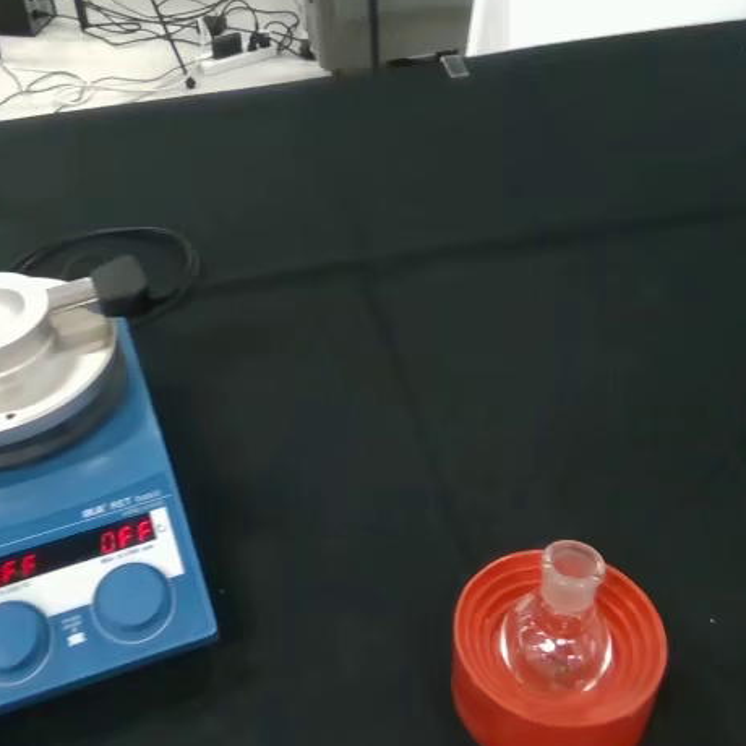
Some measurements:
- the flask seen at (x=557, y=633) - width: 4.2 centimeters
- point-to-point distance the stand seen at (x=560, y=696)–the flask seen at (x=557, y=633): 3.0 centimeters
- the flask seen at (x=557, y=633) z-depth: 44.8 centimeters
